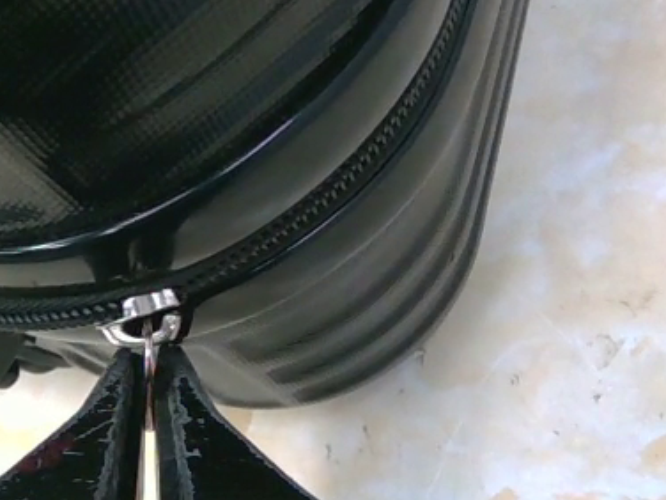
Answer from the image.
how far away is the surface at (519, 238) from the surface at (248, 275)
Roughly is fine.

About 12 centimetres apart.

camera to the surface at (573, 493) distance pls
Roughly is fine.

Its depth is about 20 centimetres.

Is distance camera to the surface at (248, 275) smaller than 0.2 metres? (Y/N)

Y

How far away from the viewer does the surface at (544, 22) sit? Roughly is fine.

That's 26 centimetres.

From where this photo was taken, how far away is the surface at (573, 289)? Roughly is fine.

The camera is 22 centimetres from the surface at (573, 289).

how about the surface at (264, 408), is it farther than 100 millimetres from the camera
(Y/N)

Y

